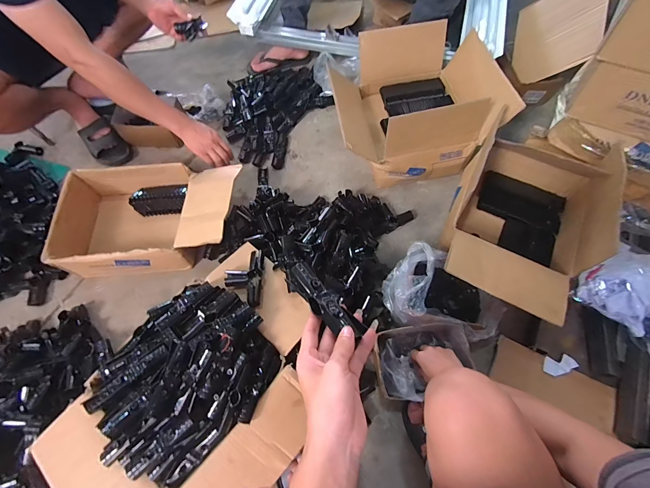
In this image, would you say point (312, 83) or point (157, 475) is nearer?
point (157, 475)

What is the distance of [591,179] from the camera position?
78.6 centimetres

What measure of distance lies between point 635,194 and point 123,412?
4.169 feet

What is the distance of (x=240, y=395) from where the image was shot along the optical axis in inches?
23.78

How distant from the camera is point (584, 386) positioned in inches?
29.41

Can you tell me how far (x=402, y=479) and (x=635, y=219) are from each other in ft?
2.73

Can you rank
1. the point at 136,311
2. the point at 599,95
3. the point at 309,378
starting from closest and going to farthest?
the point at 309,378, the point at 599,95, the point at 136,311

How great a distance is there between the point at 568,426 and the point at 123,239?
1.06 meters

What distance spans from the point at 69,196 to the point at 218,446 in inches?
29.94

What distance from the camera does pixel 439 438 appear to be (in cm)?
39.2

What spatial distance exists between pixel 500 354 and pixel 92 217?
1169 mm

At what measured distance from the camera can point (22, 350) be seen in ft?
2.47

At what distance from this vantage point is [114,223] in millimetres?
927

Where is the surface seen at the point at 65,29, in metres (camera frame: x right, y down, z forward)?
(-0.577, -0.478, 0.706)

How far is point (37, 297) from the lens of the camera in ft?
2.84

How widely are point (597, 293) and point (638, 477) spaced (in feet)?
1.88

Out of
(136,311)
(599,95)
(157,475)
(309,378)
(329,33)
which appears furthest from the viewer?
(329,33)

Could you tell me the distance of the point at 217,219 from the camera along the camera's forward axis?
2.558 feet

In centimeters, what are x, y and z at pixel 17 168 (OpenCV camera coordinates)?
(-99.0, -24.3, 102.3)

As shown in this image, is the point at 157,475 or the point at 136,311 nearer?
the point at 157,475

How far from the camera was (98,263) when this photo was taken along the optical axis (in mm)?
792

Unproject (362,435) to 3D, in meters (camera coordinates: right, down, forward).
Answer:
(0.038, 0.195, 0.323)
